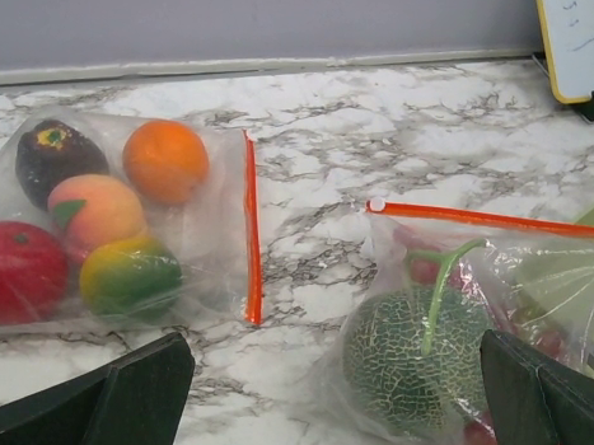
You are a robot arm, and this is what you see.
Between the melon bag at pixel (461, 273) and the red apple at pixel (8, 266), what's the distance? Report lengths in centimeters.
Close to 32.4 centimeters.
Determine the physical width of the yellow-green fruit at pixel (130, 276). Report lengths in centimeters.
Best guess: 7.7 centimeters.
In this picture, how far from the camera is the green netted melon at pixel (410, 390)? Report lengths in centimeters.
Estimated at 32.6 centimeters.
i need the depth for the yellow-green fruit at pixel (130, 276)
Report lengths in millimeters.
The yellow-green fruit at pixel (130, 276) sits about 369 millimeters away.
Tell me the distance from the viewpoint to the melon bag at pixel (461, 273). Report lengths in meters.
Depth: 0.341 meters.
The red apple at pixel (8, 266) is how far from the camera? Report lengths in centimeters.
It's about 35.7 centimeters away.
